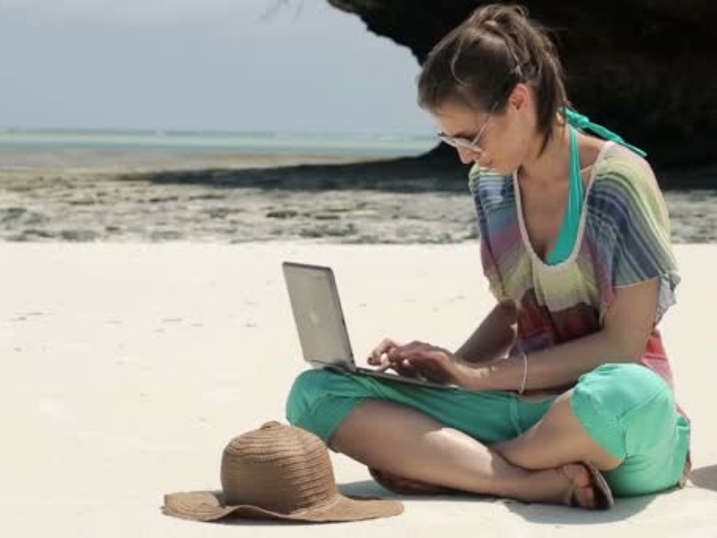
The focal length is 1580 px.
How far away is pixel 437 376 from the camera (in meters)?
3.65

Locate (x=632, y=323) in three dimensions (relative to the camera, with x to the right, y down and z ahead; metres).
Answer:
(0.61, 0.12, 3.51)

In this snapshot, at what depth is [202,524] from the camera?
11.0 feet

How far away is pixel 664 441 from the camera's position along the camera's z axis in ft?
11.7

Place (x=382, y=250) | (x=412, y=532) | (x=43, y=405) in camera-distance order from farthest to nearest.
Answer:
(x=382, y=250)
(x=43, y=405)
(x=412, y=532)

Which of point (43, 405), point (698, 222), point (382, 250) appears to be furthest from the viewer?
point (698, 222)

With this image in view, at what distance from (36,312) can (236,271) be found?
1559mm

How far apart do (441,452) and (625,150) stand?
808mm

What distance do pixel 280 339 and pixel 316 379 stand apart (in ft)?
8.34

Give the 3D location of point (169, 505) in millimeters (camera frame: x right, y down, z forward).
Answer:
(-420, 525, 3506)

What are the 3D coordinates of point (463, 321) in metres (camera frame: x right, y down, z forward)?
(0.45, 0.22, 6.73)

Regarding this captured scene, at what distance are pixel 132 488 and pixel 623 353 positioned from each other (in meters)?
1.23

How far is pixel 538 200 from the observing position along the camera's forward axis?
12.1 feet

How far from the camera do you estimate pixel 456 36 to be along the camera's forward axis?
3402mm

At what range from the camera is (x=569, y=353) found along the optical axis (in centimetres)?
356

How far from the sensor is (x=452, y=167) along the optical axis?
68.2ft

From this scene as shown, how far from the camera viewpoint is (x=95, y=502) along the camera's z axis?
142 inches

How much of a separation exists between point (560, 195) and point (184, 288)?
4176mm

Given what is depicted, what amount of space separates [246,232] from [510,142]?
7612 millimetres

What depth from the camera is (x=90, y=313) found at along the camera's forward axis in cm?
682

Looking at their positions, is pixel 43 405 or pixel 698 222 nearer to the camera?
pixel 43 405

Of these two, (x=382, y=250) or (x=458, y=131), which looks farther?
(x=382, y=250)

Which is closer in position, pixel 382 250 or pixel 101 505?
pixel 101 505
